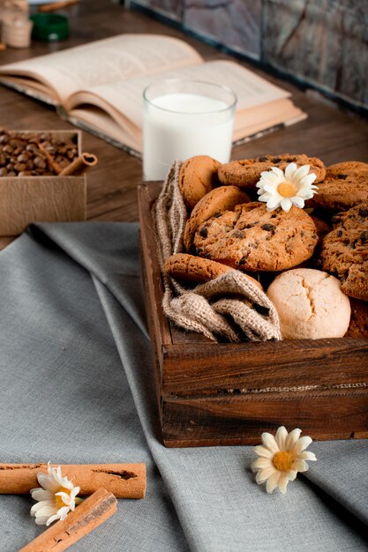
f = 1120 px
Which sits closer to the camera, the drinking glass at (185, 123) or the cookie at (258, 238), in this frame?
Answer:
cookie
Depth reading at the green lid at (49, 26)? Report lengths in cm. Number only.
Answer:
122.3
Need depth of the cinnamon stick at (75, 524) from the camera. Report lengths in cm. Number only.
Answer:
60.8
Distance of the point at (279, 265) from the lens? Report lengths in cm. Number only.
Answer:
65.9
Can you estimate how far the cinnamon stick at (75, 524) is from the green lid at (49, 26)? Report lengths in cm. Number only.
Answer:
74.2
How far apart are the cookie at (258, 238) and the drinking glass at (185, 123) in real space, point to point? Report lengths in cm. Number only.
Answer:
22.2
